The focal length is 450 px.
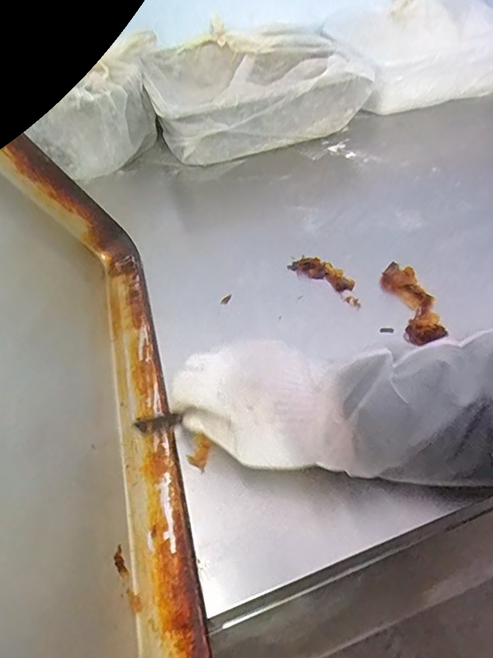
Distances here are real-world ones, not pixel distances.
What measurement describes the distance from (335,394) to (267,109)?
0.483 m

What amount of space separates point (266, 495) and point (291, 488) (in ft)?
0.076

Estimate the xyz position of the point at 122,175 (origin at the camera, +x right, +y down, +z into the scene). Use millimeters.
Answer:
(-198, -246, 725)

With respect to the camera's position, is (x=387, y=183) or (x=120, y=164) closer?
(x=387, y=183)

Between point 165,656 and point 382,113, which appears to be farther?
point 382,113

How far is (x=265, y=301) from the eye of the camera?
50.2 cm

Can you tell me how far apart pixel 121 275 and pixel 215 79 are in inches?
17.55

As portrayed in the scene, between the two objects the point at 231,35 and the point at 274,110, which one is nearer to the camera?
the point at 274,110

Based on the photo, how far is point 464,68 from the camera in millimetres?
744

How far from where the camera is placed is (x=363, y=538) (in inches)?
14.91

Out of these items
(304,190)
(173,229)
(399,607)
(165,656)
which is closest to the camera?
(165,656)

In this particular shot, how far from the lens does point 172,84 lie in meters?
0.750

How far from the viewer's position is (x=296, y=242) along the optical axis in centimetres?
58.2

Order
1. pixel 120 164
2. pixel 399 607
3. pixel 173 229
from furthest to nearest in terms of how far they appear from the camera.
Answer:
pixel 399 607 > pixel 173 229 > pixel 120 164

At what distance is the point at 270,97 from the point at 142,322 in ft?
1.264

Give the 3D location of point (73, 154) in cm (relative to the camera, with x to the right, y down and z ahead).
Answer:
(-25.8, -26.0, 67.7)

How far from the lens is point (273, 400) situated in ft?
1.091

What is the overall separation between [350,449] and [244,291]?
240 millimetres

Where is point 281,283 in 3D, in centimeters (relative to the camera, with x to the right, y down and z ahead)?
(4.0, -5.2, 52.0)

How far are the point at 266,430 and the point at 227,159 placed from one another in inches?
20.36

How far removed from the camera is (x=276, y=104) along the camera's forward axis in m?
0.644

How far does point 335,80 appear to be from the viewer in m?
0.659

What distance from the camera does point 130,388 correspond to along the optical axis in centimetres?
43.4
